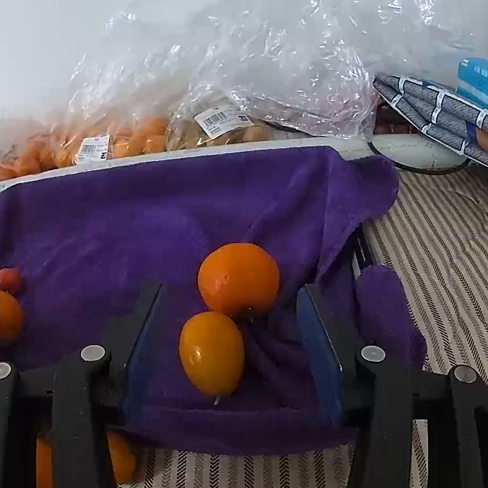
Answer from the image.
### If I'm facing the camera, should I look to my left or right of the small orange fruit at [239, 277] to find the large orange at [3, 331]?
right

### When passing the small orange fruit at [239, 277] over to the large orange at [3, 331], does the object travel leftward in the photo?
yes

